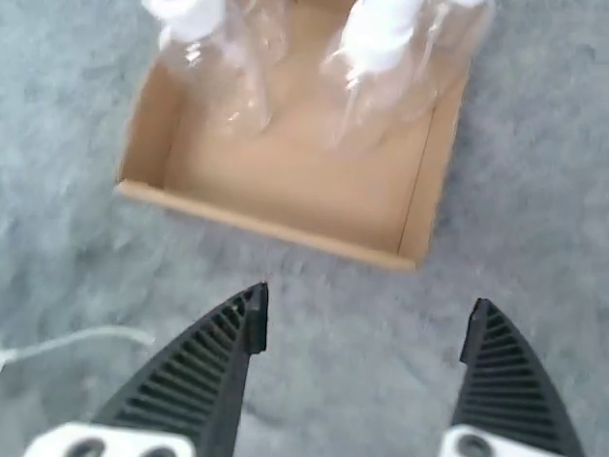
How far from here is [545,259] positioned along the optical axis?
273 mm

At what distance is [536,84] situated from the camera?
0.945 feet

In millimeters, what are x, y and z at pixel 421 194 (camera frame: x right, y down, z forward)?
(68, -20, 254)

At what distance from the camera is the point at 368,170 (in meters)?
0.278

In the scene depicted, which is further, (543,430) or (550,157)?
(550,157)

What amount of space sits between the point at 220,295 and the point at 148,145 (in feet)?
0.317

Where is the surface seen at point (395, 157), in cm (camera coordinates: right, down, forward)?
(5.8, -4.6, 27.9)

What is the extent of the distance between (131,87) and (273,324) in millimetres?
177

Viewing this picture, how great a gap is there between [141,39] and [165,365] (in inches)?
10.13

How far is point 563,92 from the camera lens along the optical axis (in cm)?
28.7

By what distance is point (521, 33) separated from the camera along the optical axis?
29.3cm

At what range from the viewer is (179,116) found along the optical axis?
0.279m

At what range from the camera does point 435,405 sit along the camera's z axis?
262 millimetres

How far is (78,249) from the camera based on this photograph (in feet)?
0.897

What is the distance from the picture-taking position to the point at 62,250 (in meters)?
0.274

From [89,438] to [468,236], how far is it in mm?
246

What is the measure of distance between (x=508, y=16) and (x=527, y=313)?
19.8cm

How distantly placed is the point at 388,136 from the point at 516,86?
0.304 feet

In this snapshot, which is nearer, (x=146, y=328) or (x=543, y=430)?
(x=543, y=430)

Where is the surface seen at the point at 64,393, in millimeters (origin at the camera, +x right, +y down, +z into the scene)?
(-143, 98, 263)
